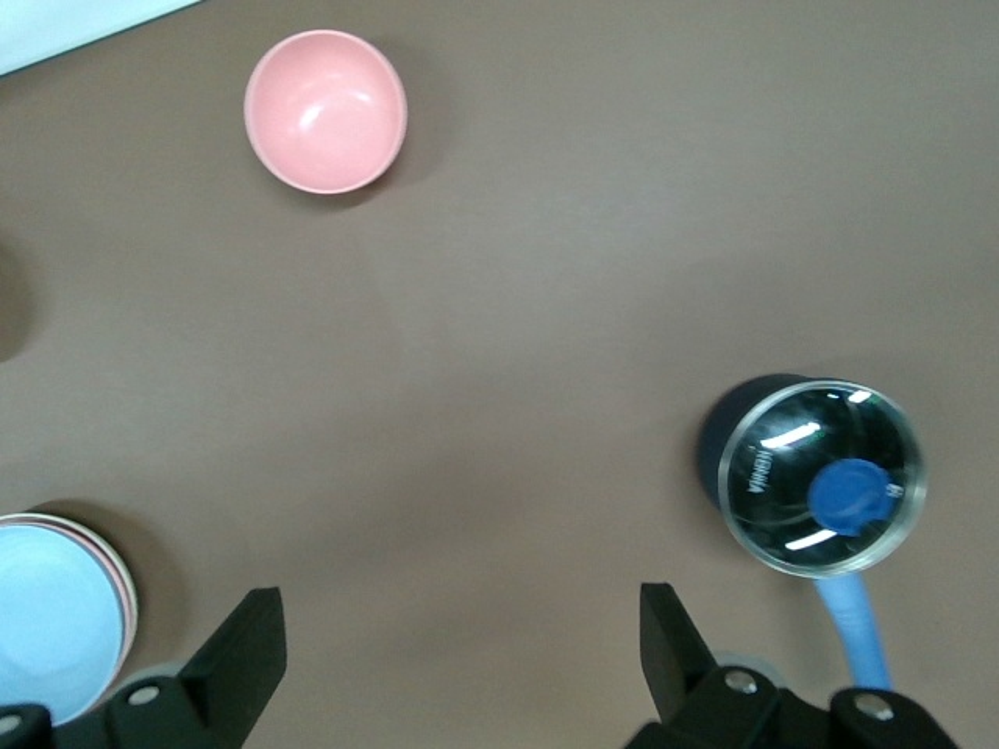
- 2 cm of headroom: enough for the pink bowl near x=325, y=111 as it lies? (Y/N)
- N
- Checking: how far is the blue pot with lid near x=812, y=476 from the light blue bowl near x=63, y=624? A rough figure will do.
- 72 cm
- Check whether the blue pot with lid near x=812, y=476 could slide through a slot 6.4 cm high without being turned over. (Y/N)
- N
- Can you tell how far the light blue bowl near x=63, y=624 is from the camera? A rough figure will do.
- 60 cm
